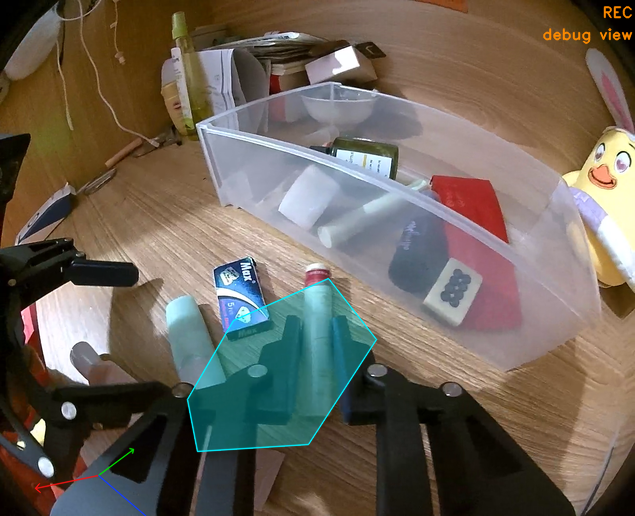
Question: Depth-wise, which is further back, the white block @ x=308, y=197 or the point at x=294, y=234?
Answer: The point at x=294, y=234.

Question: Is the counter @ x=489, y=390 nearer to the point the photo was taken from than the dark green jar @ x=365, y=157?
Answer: Yes.

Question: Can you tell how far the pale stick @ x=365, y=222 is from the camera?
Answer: Around 11.0 centimeters.

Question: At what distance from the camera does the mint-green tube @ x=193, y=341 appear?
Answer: Around 11.3 centimeters.

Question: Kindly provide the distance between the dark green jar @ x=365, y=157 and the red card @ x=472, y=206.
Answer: Around 9.0 centimeters.

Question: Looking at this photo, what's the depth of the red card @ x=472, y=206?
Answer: Around 15.1 centimeters.

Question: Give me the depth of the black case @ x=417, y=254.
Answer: Around 10.0 centimeters.

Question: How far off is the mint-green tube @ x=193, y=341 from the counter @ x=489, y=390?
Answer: Around 16.7 centimeters.

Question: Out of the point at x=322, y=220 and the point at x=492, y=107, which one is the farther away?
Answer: The point at x=492, y=107.

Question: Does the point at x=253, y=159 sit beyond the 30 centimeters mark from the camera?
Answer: No.

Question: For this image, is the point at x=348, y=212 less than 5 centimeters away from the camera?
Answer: No.

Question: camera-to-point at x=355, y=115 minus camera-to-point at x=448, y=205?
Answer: Around 6.7 centimeters.

